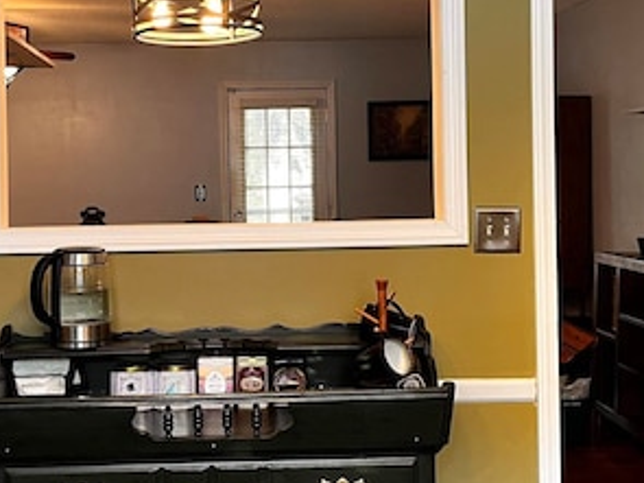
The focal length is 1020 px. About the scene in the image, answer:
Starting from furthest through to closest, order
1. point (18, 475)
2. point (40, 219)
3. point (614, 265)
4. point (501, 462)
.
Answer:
point (40, 219)
point (614, 265)
point (501, 462)
point (18, 475)

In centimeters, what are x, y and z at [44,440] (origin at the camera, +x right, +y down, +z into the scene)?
(-64, 46, 236)

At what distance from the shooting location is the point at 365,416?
2430 mm

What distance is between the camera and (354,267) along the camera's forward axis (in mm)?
2823

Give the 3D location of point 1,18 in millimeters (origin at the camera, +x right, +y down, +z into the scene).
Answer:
(-875, -607, 2708)

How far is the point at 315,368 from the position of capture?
268 centimetres

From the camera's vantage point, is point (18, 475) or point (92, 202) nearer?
point (18, 475)

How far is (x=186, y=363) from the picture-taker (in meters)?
2.60

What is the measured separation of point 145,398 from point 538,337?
112 centimetres

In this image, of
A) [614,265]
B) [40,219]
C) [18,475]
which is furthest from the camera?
[40,219]

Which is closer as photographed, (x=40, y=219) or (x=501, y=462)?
(x=501, y=462)

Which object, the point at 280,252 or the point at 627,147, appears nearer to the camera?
the point at 280,252

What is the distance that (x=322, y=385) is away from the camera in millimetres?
2670

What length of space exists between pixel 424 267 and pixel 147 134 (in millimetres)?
5771

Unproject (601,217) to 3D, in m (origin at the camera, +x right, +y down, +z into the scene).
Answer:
(1.72, -0.15, 6.41)

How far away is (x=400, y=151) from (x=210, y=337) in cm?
595

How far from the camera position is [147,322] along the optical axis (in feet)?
9.14

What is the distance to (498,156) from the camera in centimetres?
283

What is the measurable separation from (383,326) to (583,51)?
4.52 metres

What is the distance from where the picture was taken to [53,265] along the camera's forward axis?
2.61 m

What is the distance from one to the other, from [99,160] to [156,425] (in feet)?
20.1

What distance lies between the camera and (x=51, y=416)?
7.70 feet

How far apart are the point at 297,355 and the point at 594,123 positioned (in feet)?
14.2
